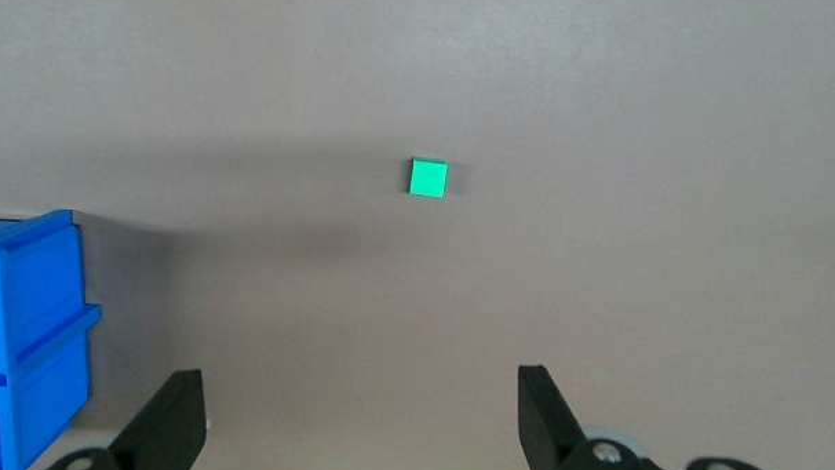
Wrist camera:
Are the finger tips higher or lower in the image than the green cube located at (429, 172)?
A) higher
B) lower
B
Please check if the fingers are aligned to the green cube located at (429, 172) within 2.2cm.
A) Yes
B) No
B
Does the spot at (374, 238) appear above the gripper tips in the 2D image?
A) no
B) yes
B
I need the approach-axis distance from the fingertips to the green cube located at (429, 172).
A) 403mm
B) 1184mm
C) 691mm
A
